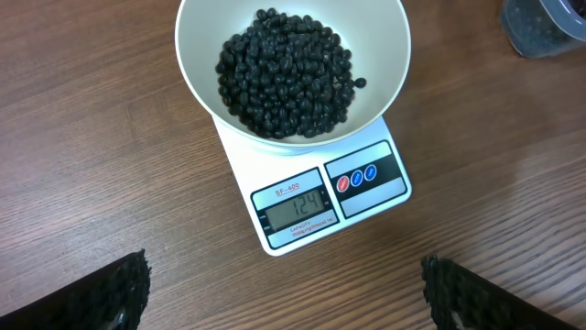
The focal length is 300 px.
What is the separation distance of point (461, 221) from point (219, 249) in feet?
0.793

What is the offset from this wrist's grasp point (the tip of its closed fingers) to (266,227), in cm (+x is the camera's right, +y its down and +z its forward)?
(-2.4, 2.2, 17.1)

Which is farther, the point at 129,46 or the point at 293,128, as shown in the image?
the point at 129,46

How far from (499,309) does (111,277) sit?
95mm

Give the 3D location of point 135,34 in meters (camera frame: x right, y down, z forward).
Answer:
(-0.169, -0.139, 0.312)

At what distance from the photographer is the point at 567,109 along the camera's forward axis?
33.0 cm

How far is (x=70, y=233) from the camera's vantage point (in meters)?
0.271

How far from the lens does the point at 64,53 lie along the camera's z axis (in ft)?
0.993

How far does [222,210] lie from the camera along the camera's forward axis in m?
0.284

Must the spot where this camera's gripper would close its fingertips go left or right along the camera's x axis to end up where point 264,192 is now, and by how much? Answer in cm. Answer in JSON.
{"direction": "left", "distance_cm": 2.6}

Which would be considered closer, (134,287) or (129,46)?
(134,287)

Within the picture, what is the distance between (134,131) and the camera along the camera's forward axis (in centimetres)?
29.3

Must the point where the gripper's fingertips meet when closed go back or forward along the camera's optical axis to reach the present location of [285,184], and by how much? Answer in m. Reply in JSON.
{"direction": "forward", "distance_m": 0.176}

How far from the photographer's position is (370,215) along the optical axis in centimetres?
29.3

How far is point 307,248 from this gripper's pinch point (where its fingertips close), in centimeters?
19.4

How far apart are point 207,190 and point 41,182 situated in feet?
0.510

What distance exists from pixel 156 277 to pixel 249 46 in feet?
0.738

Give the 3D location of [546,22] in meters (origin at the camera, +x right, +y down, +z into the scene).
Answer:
(0.242, -0.138, 0.283)

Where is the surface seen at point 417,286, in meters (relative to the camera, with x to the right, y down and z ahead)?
(0.119, 0.116, 0.284)

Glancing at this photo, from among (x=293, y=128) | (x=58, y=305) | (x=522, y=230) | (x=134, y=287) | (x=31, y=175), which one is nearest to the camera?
(x=58, y=305)

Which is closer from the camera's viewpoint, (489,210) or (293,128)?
(293,128)

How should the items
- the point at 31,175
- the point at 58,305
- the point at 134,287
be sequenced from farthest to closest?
the point at 31,175
the point at 134,287
the point at 58,305

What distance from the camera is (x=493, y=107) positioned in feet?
1.064

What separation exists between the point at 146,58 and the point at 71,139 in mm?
109

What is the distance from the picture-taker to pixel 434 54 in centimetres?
33.1

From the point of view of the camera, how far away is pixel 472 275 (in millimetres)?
78

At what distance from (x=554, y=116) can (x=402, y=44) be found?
0.783ft
